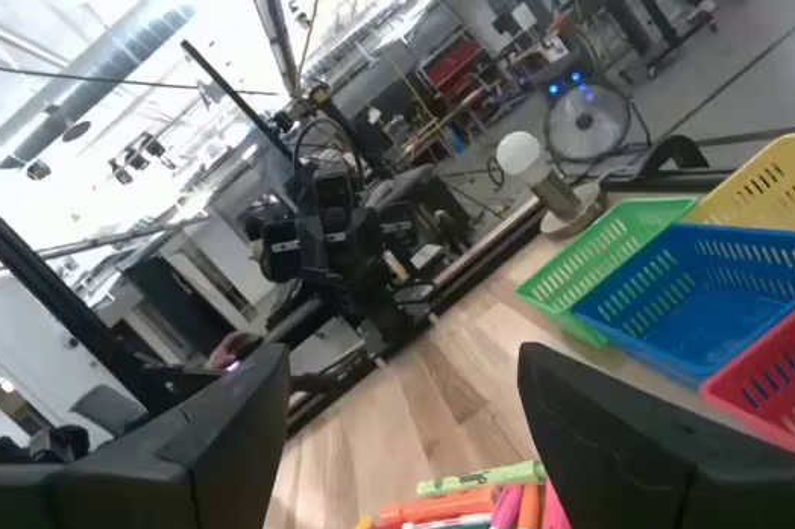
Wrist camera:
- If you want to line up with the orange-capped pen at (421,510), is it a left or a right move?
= right
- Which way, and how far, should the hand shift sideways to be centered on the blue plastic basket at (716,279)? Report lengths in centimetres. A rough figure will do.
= right by 27
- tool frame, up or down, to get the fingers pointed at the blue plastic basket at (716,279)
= down
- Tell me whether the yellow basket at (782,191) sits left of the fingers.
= no
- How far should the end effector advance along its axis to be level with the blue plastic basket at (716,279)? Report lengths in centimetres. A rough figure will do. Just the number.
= 27
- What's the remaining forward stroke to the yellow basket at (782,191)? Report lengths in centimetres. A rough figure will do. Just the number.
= 30
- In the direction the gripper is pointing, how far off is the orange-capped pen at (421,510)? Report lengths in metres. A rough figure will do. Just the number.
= 0.22
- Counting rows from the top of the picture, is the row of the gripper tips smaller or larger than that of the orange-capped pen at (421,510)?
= smaller
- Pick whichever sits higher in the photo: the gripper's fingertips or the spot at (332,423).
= the gripper's fingertips
